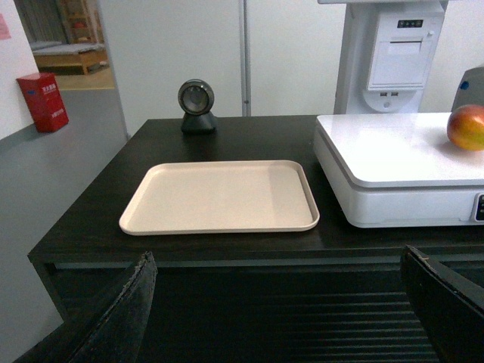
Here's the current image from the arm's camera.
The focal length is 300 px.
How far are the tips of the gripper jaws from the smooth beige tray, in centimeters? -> 42.9
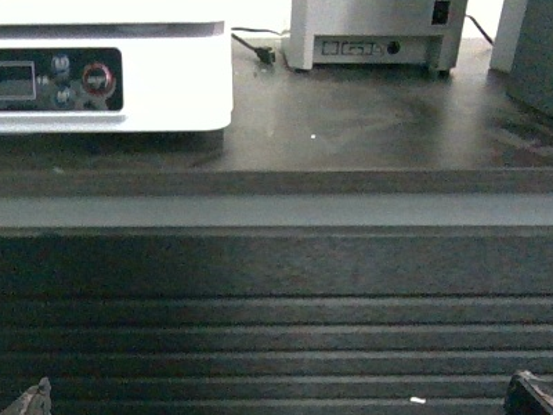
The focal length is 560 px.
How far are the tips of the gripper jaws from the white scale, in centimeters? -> 26.8
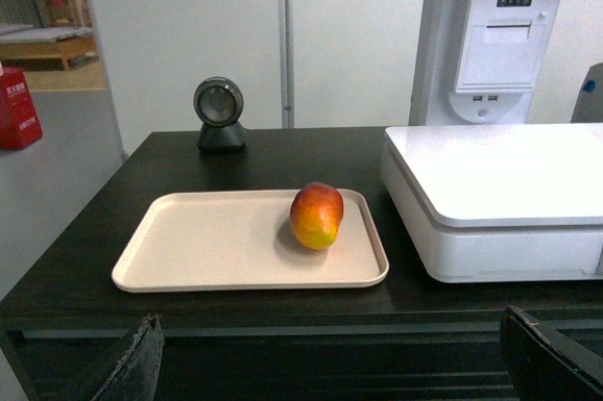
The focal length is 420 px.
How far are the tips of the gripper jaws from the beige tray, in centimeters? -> 43.9
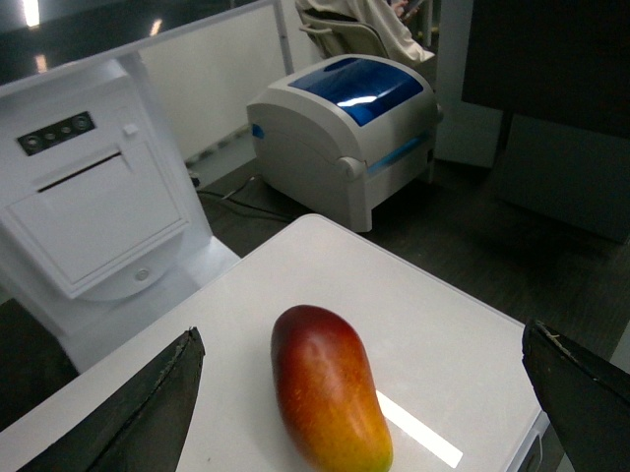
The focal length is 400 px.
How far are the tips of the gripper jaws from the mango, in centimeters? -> 14.2
